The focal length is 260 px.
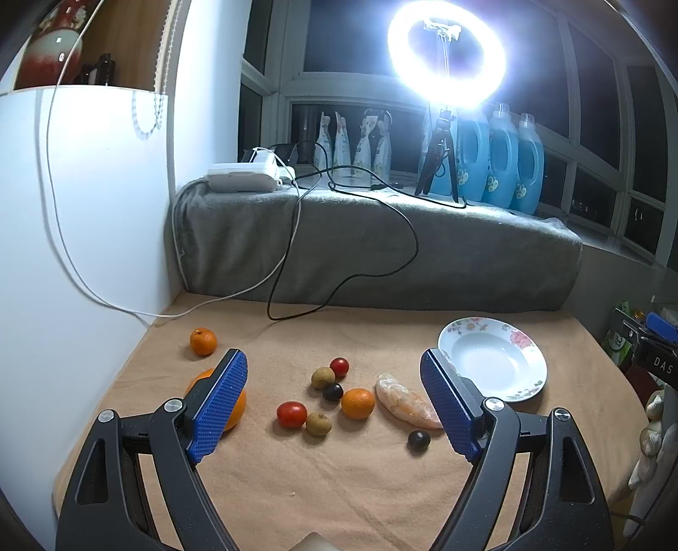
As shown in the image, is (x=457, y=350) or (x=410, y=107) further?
(x=410, y=107)

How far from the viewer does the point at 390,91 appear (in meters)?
0.862

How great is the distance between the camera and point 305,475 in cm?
19.5

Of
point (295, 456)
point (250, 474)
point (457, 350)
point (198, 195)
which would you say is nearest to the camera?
point (250, 474)

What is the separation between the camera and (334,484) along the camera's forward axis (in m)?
0.188

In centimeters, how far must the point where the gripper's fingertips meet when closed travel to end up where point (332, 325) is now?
28.3

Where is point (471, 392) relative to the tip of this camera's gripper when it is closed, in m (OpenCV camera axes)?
(0.048, 0.004, -0.054)

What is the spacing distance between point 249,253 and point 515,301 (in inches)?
20.54

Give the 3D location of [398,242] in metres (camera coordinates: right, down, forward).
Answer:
(0.101, -0.063, 0.404)

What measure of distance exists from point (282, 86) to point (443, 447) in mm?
1222

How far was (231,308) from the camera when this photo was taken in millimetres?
433

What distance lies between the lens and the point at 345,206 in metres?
0.383

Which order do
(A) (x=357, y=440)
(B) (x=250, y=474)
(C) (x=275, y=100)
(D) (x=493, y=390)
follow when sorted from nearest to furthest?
(B) (x=250, y=474)
(A) (x=357, y=440)
(D) (x=493, y=390)
(C) (x=275, y=100)

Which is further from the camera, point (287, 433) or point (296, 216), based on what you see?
point (296, 216)

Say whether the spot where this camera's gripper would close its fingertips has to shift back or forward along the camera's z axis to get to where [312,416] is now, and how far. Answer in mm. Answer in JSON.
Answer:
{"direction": "forward", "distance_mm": 112}

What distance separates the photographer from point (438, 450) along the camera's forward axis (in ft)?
0.716

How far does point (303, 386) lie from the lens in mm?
300

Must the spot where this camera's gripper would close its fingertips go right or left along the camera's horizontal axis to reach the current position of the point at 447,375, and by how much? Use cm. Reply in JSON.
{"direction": "right", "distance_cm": 4.2}

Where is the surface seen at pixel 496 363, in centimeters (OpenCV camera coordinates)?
(24.5, 12.3, 32.5)

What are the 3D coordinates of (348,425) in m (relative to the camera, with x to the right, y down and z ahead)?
(0.016, 0.156, 0.252)

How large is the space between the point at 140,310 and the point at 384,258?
404mm

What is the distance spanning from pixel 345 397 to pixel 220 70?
698 mm

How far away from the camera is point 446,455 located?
21.0 centimetres

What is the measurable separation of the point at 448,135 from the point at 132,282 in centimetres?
63.6

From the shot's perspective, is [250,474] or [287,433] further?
[287,433]

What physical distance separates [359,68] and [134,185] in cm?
100.2

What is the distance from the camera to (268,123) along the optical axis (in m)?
0.912
